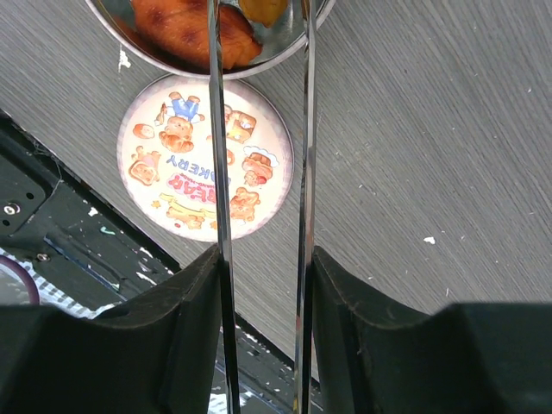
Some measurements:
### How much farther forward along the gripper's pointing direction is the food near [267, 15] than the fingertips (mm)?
133

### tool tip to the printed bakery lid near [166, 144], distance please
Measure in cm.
13.9

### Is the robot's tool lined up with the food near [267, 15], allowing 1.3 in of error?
No.

